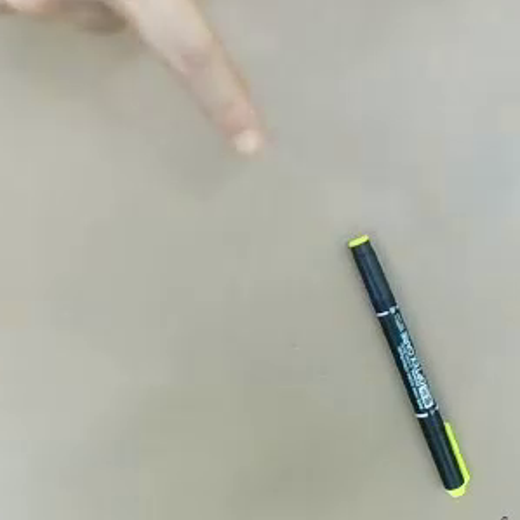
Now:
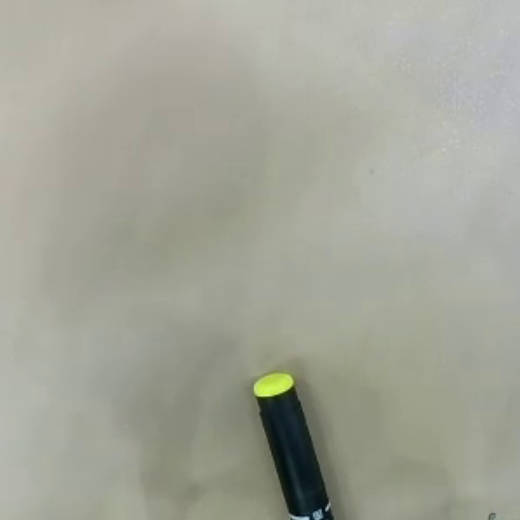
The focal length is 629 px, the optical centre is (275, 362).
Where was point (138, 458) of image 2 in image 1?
[287, 300]
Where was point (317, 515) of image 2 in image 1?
[392, 310]
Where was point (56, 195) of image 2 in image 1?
[231, 162]
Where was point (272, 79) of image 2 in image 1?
[333, 92]
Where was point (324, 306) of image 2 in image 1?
[376, 199]
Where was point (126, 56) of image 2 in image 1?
[259, 89]
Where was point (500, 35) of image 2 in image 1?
[437, 53]
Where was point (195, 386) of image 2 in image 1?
[316, 252]
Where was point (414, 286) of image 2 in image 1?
[419, 182]
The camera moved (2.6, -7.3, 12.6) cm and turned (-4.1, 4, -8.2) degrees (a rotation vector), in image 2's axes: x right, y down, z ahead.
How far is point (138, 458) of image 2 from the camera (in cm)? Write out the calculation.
Match in image 1: (287, 300)
Lens distortion: small
With the camera's turn undone = (287, 300) rotated by (4.1, -4, 8.2) degrees = (255, 253)
Disparity in y = 253 - 458 = -205 px
Pixels from centre = 253 - 362 = -109 px
Depth = (focal length × move down - pixels from centre × move ahead) / disparity = (629 × (-7.3) - (-109) × 12.6) / (-205) = (-4591.7 - (-1373.4)) / (-205) = -3218.3 / (-205) = 15.7 cm
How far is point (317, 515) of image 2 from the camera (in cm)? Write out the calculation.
Match in image 1: (392, 310)
Lens distortion: small
With the camera's turn undone = (392, 310) rotated by (4.1, -4, 8.2) degrees = (357, 279)
Disparity in y = 279 - 515 = -236 px
Pixels from centre = 279 - 362 = -83 px
Depth = (focal length × move down - pixels from centre × move ahead) / disparity = (629 × (-7.3) - (-83) × 12.6) / (-236) = (-4591.7 - (-1045.8)) / (-236) = -3545.9 / (-236) = 15.0 cm
